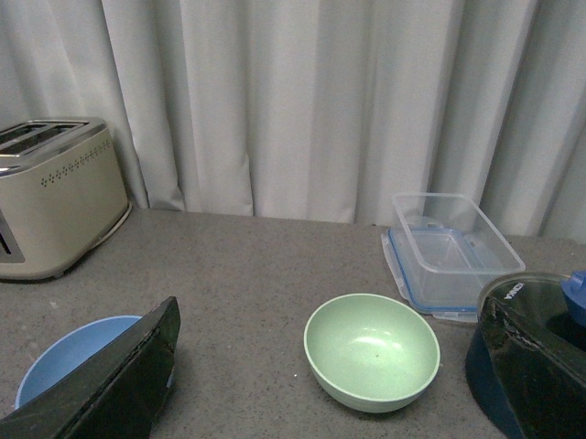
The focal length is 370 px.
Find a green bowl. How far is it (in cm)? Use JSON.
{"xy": [371, 349], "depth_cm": 41.6}
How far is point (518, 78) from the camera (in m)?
0.560
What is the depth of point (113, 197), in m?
0.661
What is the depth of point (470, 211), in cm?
60.7
